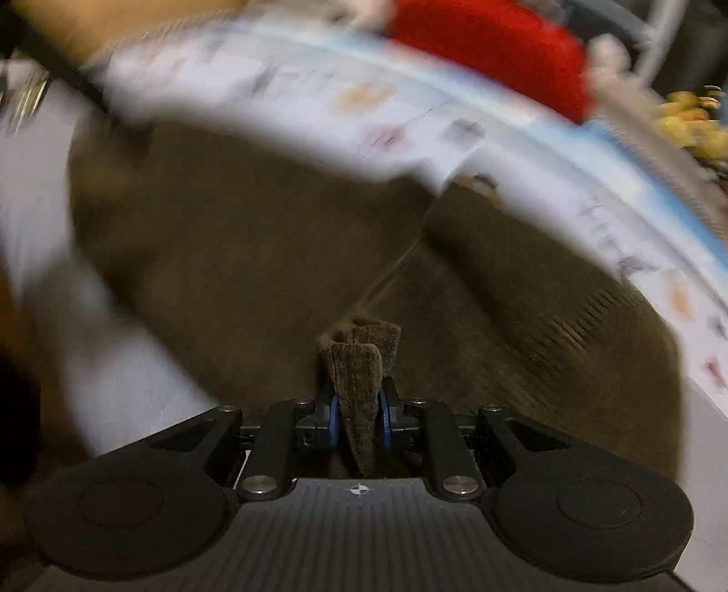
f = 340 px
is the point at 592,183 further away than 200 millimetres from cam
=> Yes
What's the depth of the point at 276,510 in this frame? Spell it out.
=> Fifty millimetres
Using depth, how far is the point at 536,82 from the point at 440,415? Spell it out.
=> Eight hundred ninety millimetres
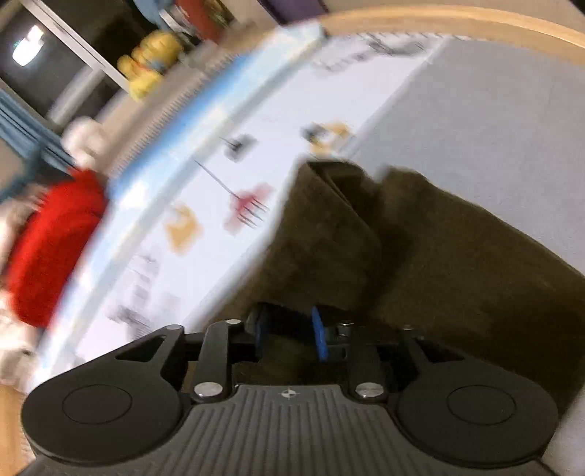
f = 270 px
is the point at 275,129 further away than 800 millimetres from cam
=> No
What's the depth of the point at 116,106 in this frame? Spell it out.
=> One thousand four hundred twenty-five millimetres
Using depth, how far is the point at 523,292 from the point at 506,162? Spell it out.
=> One hundred twenty-six millimetres
